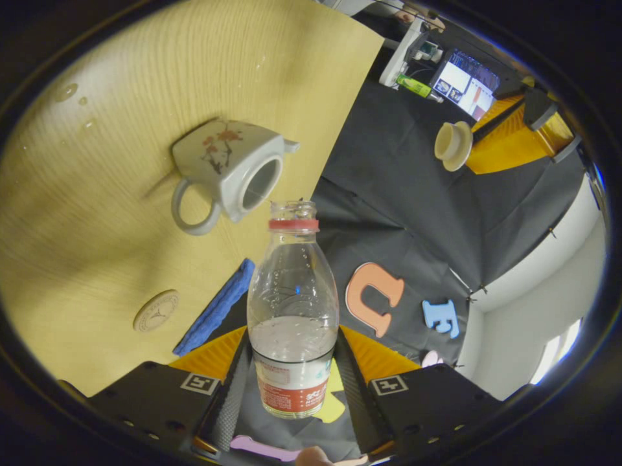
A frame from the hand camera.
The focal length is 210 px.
Give the depth of the point at (444,356) relative to the camera. Use a full sentence.
Answer:
The z-distance from the camera to the point at (444,356) is 793 millimeters.
the depth at the point at (366,107)? Use a full sentence.
Answer:
The point at (366,107) lies at roughly 815 millimeters from the camera.
Tell me the distance between the camera and the point at (365,324). Use a full sentence.
Answer:
From the lens, the point at (365,324) is about 707 millimeters away.
Along the viewing direction, how far away is the point at (276,213)? Tell me briefly.
Answer:
The camera depth at the point at (276,213) is 116 millimeters.
